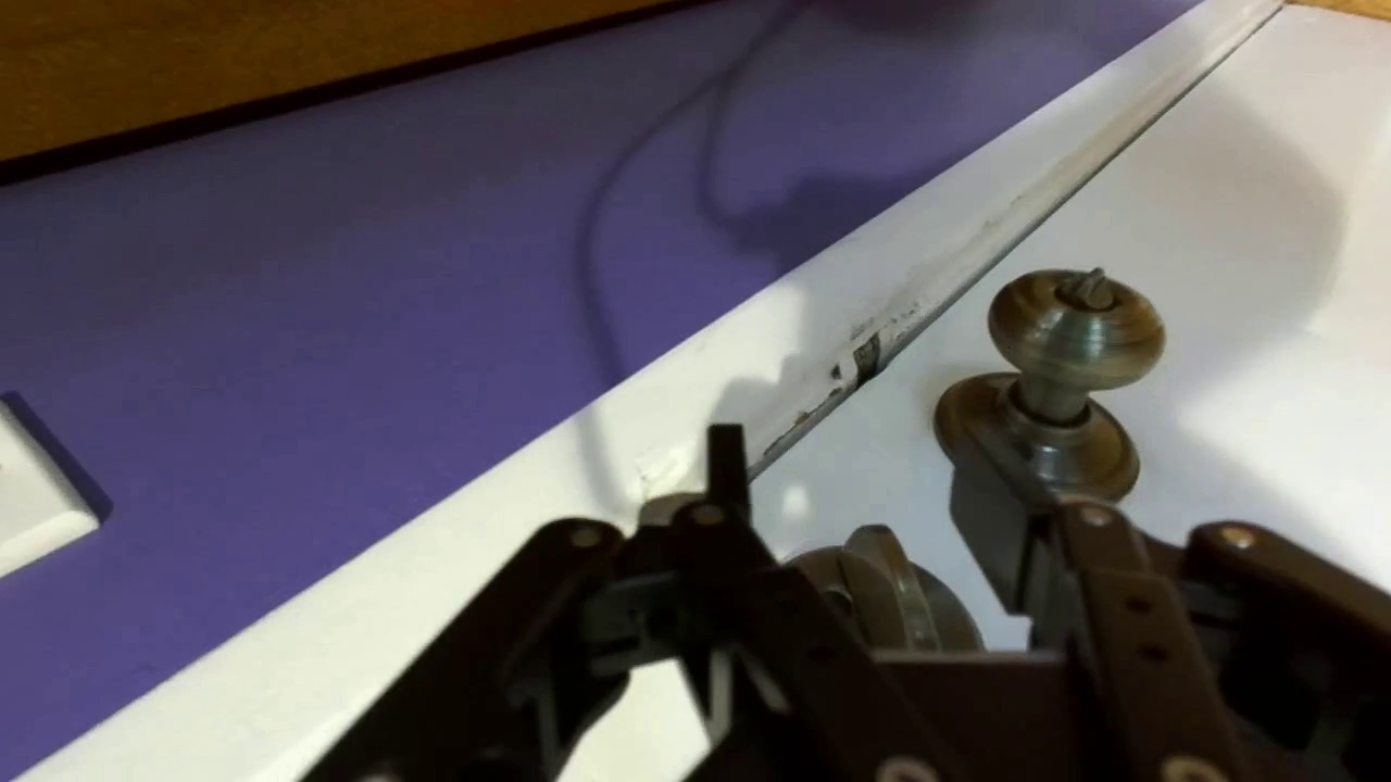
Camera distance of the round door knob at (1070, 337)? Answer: Estimated at 23.9cm.
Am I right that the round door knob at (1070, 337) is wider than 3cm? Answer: Yes
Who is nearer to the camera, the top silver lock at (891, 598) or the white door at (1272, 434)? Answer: The top silver lock is closest.
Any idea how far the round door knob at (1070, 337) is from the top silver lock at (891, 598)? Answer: Approximately 10.3cm.
